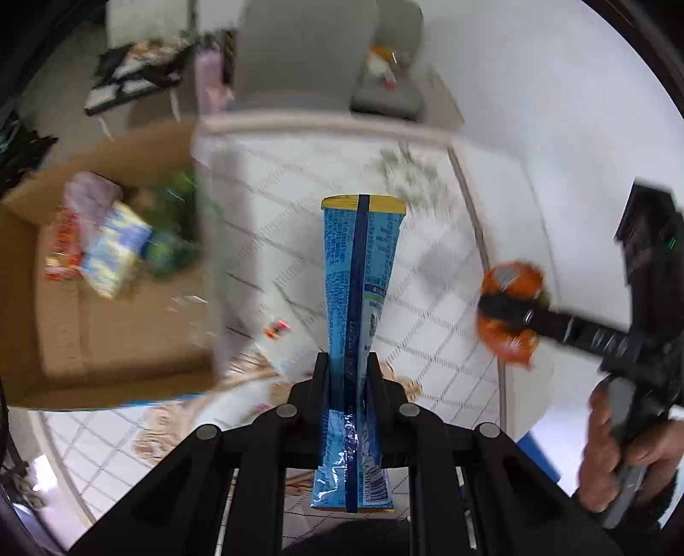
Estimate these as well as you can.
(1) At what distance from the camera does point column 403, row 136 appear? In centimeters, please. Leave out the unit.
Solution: 41
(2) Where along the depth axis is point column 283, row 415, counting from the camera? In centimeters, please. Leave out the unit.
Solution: 8
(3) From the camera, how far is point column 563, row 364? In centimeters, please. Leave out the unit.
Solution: 52
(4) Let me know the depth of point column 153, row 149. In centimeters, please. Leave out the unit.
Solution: 20
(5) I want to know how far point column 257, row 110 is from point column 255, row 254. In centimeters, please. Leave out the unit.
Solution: 62
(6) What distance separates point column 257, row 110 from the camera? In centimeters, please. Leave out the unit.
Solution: 63
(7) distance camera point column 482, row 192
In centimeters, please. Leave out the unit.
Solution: 47
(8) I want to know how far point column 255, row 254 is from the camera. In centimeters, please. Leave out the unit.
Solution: 30
